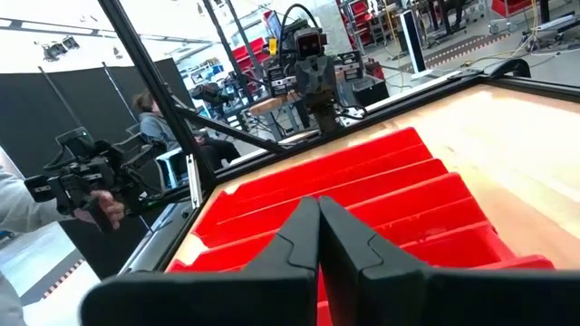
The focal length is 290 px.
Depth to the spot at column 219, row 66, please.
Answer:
It's about 4.210 meters away.
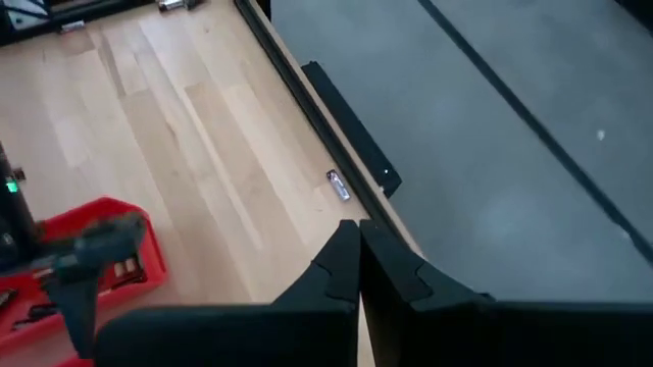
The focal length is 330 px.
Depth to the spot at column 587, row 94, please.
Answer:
It's about 1.764 meters away.
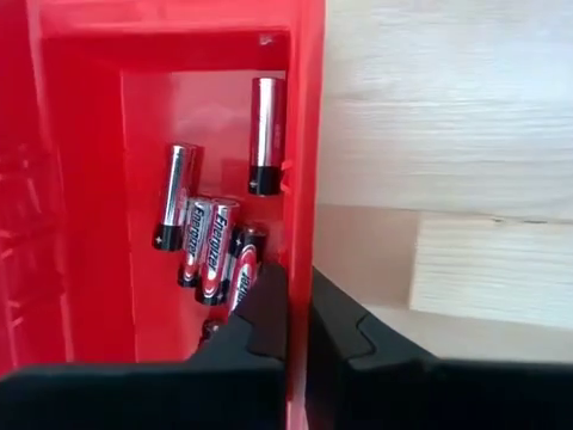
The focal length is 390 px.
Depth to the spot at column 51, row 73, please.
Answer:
It's about 0.137 meters away.
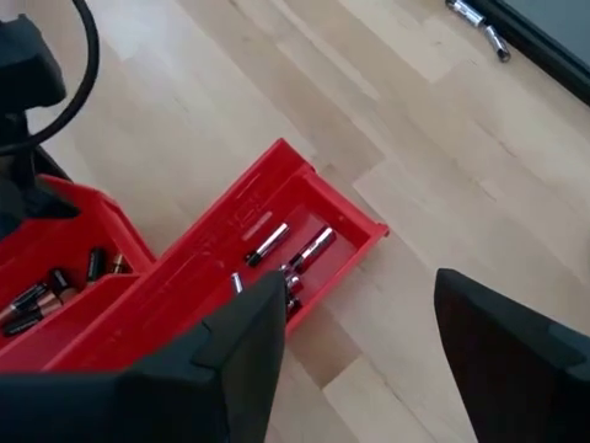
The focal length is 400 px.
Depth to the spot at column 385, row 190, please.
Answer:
It's about 0.383 meters away.
